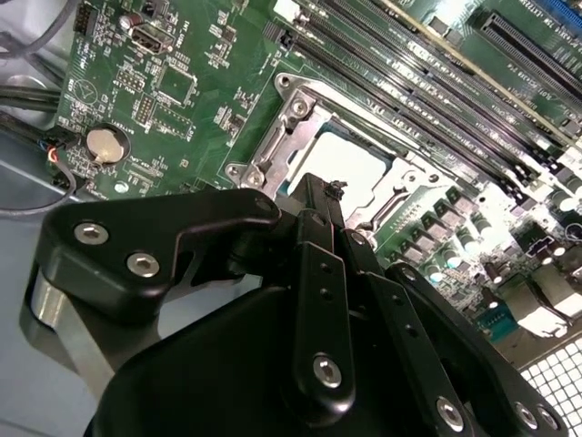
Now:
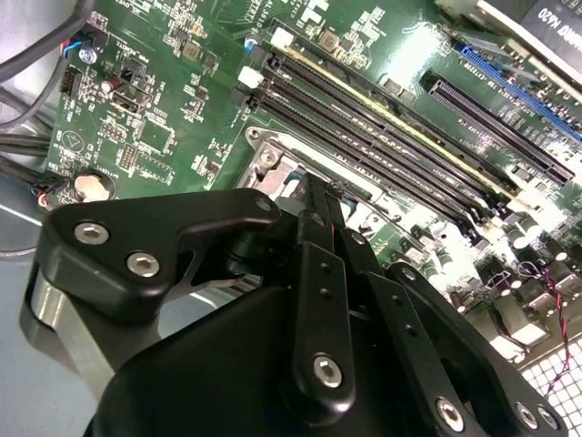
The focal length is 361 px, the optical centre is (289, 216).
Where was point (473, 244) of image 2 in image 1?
[518, 204]
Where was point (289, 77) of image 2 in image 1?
[326, 15]
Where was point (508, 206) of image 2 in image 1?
[560, 160]
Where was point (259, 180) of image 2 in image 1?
[288, 133]
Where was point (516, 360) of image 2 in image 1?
[558, 334]
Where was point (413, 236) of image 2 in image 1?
[449, 199]
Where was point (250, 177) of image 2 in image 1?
[279, 130]
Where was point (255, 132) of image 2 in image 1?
[285, 79]
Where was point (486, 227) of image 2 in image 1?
[534, 185]
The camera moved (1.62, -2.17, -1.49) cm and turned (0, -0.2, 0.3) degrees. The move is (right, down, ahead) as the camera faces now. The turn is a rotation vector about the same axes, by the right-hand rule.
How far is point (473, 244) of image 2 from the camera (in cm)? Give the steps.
Match in image 1: (518, 204)
Lens distortion: small
With the camera's turn undone = (518, 204) rotated by (0, 0.2, -0.3) degrees = (520, 203)
Parallax in x = 520 - 473 = 47 px
Pixels from centre = 520 - 289 = 231 px
Depth = (focal length · move right - pixels from centre · move ahead) / parallax = (361 · 1.62 - 231 · (-1.49)) / 47 = (584.82 - (-344.19)) / 47 = 929.01 / 47 = 19.8 cm
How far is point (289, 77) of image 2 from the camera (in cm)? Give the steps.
Match in image 1: (326, 15)
Lens distortion: small
With the camera's turn undone = (326, 15) rotated by (0, 0.2, -0.3) degrees = (326, 15)
Parallax in y = 15 - 77 = -62 px
Pixels from centre = 15 - 216 = -201 px
Depth = (focal length · move down - pixels from centre · move ahead) / parallax = (361 · (-2.17) - (-201) · (-1.49)) / (-62) = (-783.37 - 299.49) / (-62) = -1082.86 / (-62) = 17.5 cm
